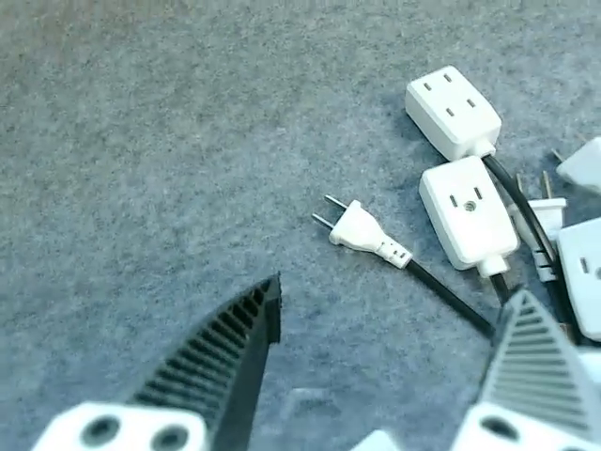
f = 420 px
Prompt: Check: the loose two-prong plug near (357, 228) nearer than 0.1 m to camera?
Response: No

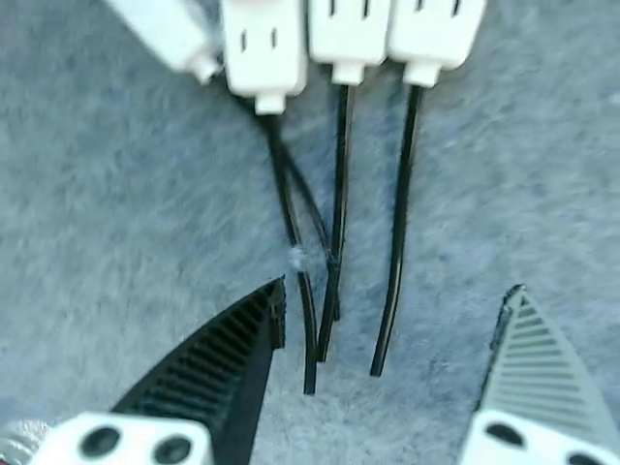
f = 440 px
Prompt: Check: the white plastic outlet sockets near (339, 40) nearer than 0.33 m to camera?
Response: Yes

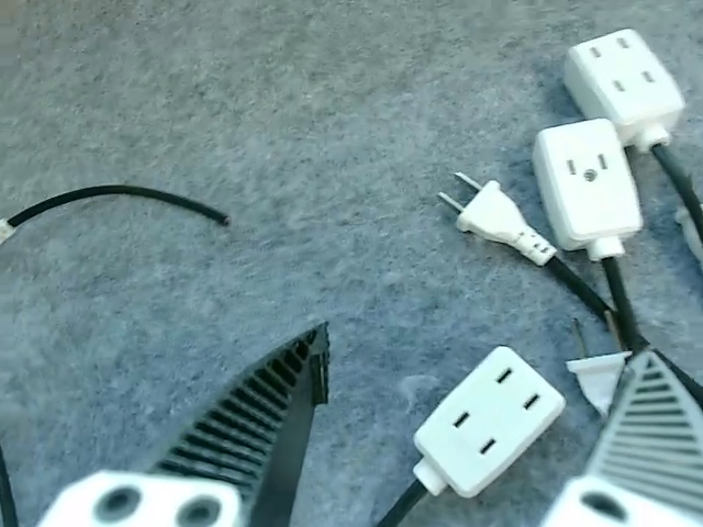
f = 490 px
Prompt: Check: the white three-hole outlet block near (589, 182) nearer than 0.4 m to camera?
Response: Yes

